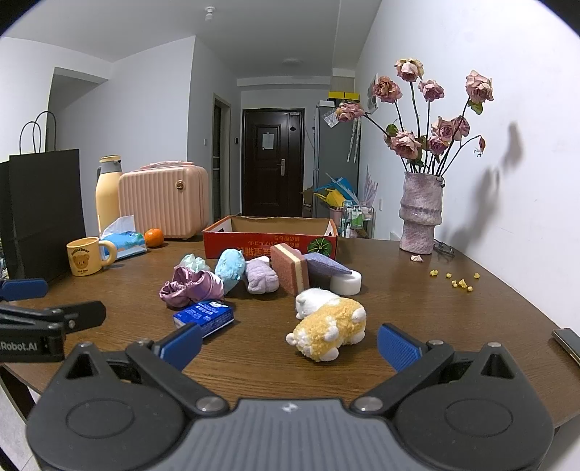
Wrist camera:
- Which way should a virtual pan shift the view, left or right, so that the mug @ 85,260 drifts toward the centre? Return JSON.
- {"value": "left"}
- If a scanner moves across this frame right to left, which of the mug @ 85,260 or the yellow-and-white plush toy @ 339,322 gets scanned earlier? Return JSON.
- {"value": "the yellow-and-white plush toy"}
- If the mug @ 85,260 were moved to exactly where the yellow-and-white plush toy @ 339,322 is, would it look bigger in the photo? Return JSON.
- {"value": "yes"}
